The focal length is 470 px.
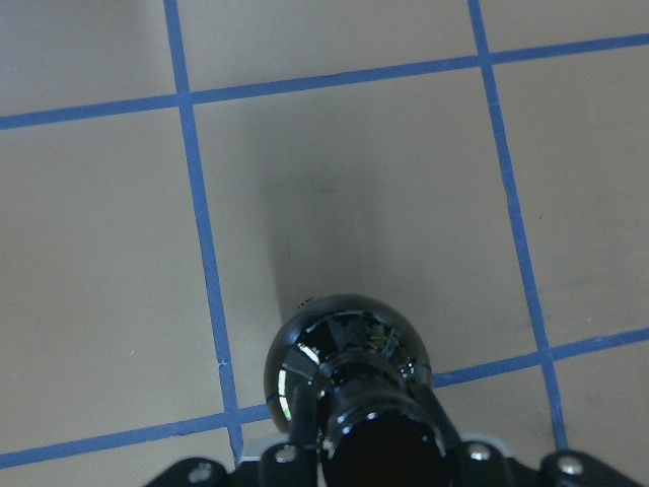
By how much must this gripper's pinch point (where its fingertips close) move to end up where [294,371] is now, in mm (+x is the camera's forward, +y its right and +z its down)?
(35, -26, -5)

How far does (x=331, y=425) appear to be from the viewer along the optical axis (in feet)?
0.424

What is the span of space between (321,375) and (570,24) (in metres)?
0.378

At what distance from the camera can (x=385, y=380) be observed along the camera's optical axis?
15.1cm

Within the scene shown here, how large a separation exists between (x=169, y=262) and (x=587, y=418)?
1.122 ft

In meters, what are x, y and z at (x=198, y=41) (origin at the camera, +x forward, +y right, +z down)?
(0.360, -0.101, -0.155)

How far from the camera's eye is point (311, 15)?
1.215 feet

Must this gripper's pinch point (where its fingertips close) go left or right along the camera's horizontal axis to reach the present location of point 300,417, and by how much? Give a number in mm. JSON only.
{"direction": "left", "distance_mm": 20}

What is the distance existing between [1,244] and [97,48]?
160 millimetres

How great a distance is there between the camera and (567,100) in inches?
15.15

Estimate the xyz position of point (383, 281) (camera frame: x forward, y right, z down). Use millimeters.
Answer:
(359, 42, 30)

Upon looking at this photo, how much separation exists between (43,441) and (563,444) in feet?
1.256

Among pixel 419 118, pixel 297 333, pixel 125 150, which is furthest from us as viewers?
pixel 419 118

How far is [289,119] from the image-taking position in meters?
0.362

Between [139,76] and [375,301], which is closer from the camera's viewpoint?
[375,301]

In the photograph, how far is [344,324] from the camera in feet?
0.653

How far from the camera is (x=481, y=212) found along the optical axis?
370 millimetres

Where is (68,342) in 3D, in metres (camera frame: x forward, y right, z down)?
(0.334, -0.186, 0.071)

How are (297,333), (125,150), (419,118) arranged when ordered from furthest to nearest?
1. (419,118)
2. (125,150)
3. (297,333)

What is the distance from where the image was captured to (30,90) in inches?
13.60

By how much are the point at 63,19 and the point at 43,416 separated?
0.291 meters

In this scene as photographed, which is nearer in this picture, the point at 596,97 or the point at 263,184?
the point at 263,184

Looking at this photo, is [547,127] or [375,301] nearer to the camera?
[375,301]

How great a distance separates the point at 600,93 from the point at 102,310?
42.8 centimetres

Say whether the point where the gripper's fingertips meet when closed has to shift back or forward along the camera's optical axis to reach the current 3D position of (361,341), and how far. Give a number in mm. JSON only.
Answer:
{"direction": "forward", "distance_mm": 30}

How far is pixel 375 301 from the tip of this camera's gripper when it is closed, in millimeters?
66

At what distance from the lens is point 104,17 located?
1.164 feet
